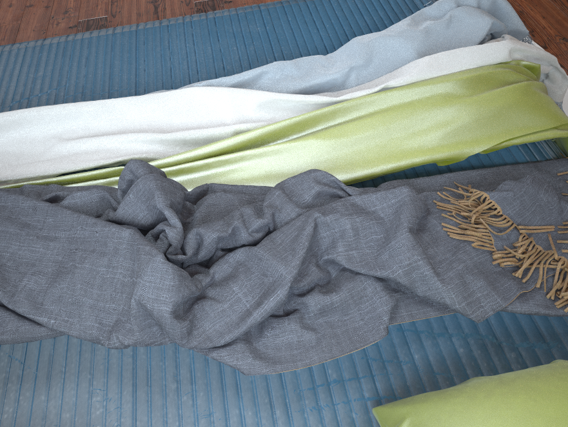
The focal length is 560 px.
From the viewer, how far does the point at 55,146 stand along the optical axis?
4.62ft

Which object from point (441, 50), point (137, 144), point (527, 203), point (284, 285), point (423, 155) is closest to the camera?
point (284, 285)

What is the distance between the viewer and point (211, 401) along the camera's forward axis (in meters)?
1.05

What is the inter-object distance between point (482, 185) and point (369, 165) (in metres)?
0.25

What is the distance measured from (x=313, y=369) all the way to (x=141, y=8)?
6.47ft

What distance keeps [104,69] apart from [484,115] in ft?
3.65

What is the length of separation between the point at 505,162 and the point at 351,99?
1.30 ft

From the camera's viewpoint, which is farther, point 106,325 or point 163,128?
point 163,128

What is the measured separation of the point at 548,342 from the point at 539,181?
321mm

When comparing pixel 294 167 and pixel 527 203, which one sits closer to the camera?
pixel 527 203

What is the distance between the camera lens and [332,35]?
172 cm

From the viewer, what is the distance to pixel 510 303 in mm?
1043

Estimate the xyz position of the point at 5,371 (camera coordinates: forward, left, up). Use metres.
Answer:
(1.10, 0.52, -0.29)

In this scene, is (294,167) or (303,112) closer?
(294,167)

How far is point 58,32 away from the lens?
7.80 feet

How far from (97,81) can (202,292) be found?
911 mm

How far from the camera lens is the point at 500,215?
115cm

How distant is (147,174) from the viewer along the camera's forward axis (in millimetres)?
1099

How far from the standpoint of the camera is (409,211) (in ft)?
3.60

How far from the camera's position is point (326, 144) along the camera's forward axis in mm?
1311

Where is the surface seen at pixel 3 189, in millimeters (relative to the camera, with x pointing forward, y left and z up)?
(1255, 631, 53)

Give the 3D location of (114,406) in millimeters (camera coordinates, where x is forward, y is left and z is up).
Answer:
(1050, 300, -335)

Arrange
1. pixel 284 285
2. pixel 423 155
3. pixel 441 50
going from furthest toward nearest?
pixel 441 50, pixel 423 155, pixel 284 285
